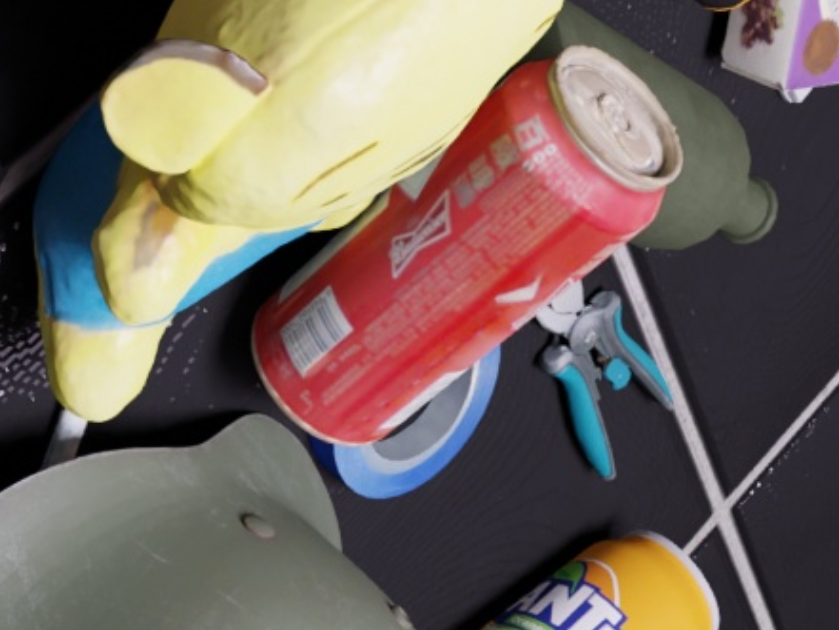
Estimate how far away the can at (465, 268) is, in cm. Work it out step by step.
Endpoints: (289, 420), (647, 86)
Physical span ≈ 16.9 cm
Apparent span = √((647 − 289)² + (420 − 86)²) = 490 px
Focal length ≈ 1750 px
Depth = focal length × physical span / apparent span = 1750 × 16.9 / 490 = 60.4 cm
